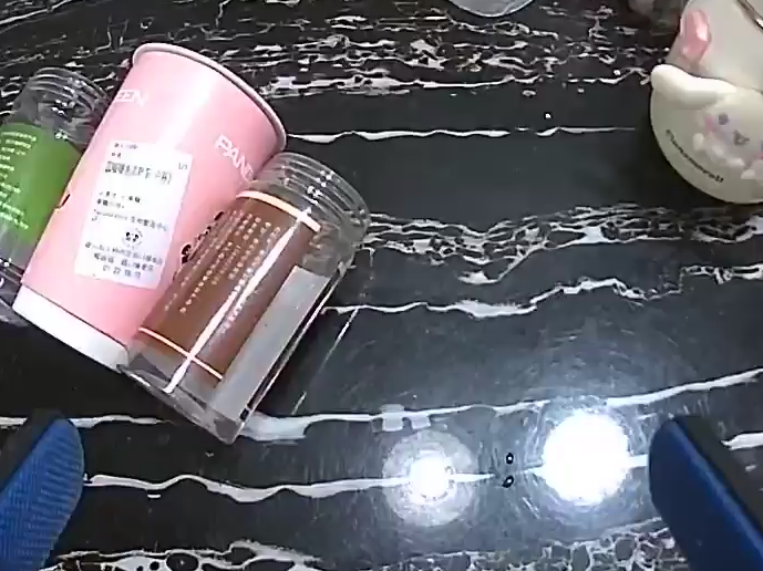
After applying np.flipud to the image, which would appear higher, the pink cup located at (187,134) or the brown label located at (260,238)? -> The brown label.
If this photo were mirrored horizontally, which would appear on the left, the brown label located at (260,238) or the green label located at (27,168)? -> The brown label.
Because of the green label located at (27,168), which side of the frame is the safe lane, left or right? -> Right.
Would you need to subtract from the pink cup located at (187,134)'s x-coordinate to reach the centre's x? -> No.
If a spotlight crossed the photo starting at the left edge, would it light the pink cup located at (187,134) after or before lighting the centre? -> Before.
